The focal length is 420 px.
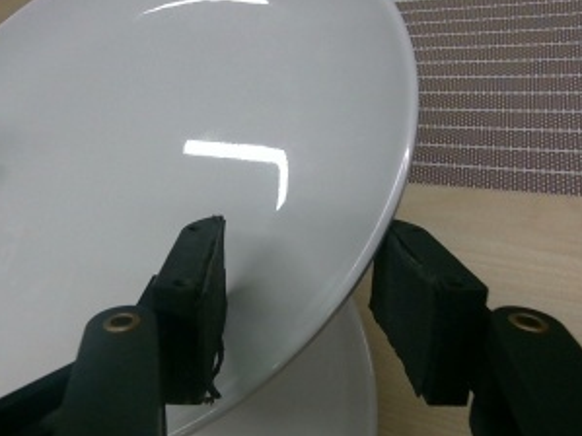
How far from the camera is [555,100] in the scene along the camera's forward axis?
22.3 centimetres

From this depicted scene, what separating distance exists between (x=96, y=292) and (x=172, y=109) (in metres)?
0.07

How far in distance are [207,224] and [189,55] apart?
8.9 centimetres

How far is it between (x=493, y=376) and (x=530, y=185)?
0.525ft

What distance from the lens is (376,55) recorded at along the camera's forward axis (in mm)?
103

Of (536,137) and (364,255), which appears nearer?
(364,255)

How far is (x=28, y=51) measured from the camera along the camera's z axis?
0.17m

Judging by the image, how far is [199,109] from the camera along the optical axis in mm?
138

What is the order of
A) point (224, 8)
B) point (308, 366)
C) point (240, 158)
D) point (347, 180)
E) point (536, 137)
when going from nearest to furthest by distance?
point (347, 180) → point (240, 158) → point (224, 8) → point (308, 366) → point (536, 137)

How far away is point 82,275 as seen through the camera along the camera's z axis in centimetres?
12.1

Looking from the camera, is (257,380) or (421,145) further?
(421,145)

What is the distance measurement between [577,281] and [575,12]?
16.9 centimetres

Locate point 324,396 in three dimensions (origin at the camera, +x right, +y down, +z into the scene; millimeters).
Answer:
(13, 70, 167)

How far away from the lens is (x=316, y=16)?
125 millimetres

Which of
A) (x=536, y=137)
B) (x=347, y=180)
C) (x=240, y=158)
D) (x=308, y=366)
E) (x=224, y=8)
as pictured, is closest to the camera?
(x=347, y=180)

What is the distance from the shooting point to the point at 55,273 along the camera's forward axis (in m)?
0.12

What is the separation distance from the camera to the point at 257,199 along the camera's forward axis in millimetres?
109

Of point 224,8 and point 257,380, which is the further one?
point 224,8

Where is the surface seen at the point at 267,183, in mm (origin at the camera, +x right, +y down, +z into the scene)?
(-6, -9, 111)

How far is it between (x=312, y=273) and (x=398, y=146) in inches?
1.27

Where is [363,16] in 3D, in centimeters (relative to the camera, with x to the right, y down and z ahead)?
(1.9, -5.3, 11.2)

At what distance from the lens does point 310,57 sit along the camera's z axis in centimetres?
12.1
